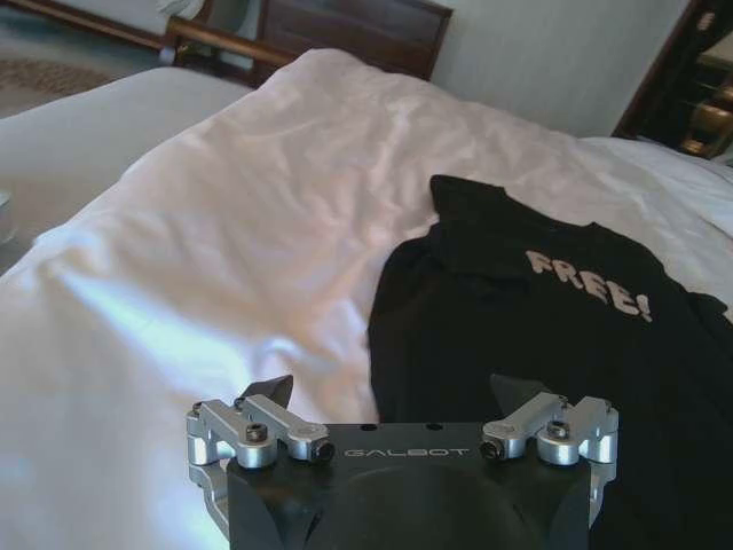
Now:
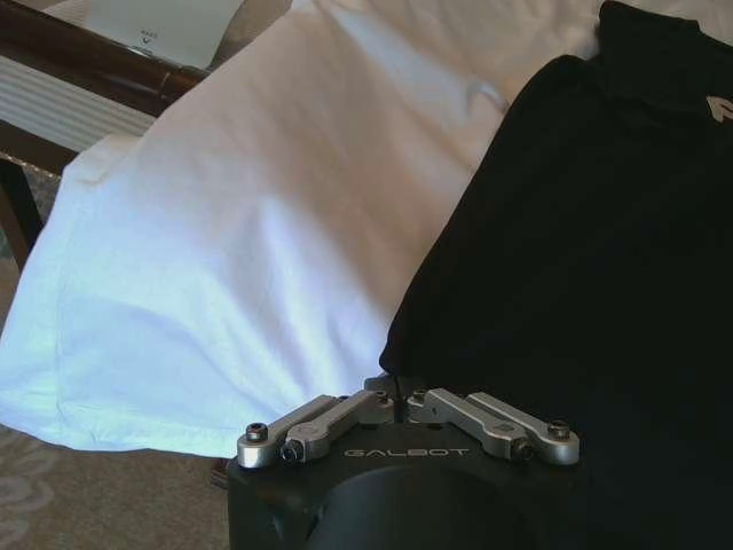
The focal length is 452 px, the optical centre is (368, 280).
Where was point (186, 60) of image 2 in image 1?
out of view
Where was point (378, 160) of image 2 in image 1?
[117, 521]
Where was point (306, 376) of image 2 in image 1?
out of view
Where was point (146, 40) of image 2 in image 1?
out of view
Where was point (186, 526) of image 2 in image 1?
out of view
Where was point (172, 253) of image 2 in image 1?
out of view
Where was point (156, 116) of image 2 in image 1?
out of view
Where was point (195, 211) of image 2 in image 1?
out of view
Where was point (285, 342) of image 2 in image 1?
out of view
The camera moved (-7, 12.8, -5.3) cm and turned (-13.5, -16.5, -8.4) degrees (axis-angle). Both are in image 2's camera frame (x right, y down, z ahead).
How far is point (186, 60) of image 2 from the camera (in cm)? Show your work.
Match in image 1: out of view, so can't triangulate
Depth by eye ≈ 62.2 cm
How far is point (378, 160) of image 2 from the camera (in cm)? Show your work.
Match in image 1: (117, 521)
Lens distortion: small
Without the rotation = (117, 521) rotated by (13.5, 16.5, 8.4) degrees = (261, 357)
Shift in y = 357 - 160 = 197 px
Pixels from centre = 357 - 280 = 77 px
Depth = (focal length · move down - pixels from centre · move ahead) / shift = (452 · 12.8 - 77 · (-5.3)) / 197 = (5785.6 - (-408.1)) / 197 = 6193.7 / 197 = 31.4 cm
